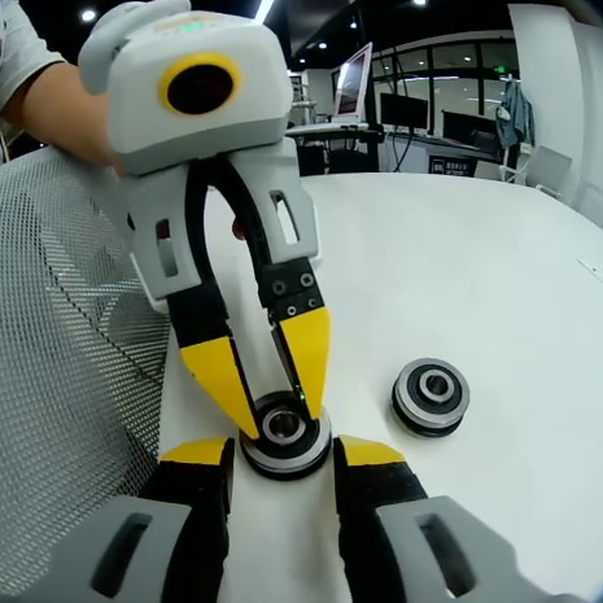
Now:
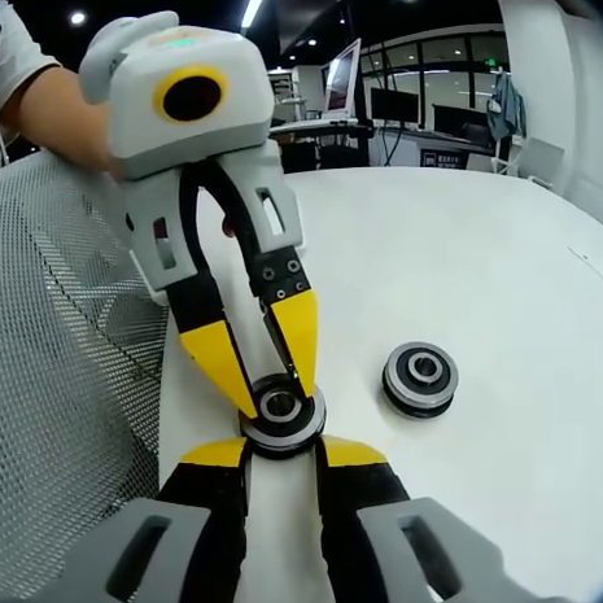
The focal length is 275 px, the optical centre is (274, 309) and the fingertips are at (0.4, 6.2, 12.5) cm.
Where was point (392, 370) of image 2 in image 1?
[402, 386]
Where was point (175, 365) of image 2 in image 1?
[176, 377]
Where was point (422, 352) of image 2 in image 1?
[434, 369]
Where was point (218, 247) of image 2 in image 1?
[226, 252]
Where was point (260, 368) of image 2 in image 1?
[264, 385]
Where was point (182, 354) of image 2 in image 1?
[182, 369]
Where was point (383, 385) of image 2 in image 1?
[392, 402]
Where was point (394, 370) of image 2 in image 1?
[405, 387]
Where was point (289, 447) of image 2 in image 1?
[292, 470]
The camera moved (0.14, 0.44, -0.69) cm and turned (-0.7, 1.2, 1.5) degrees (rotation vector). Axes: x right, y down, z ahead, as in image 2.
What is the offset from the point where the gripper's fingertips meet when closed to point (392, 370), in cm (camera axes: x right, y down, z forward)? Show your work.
Match in image 1: (402, 386)
Lens distortion: too large to triangulate
Estimated depth ≈ 13.2 cm
Right of the camera ≈ 6.1 cm
Down from the camera ≈ 3.2 cm
From the fingertips = (right, down, depth) - fingertips = (6.1, 3.2, 13.2) - (0.4, 6.2, 12.5) = (5.7, -3.0, 0.7) cm
Would closing now pinch that exact spot? no
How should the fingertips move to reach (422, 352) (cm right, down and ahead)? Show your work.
Match in image 1: (434, 369)
Lens distortion: too large to triangulate
Estimated depth ≈ 13.6 cm
Right of the camera ≈ 8.2 cm
Down from the camera ≈ 2.3 cm
From the fingertips = (right, down, depth) - fingertips = (8.2, 2.3, 13.6) - (0.4, 6.2, 12.5) = (7.8, -3.9, 1.1) cm
Would closing now pinch that exact spot? no
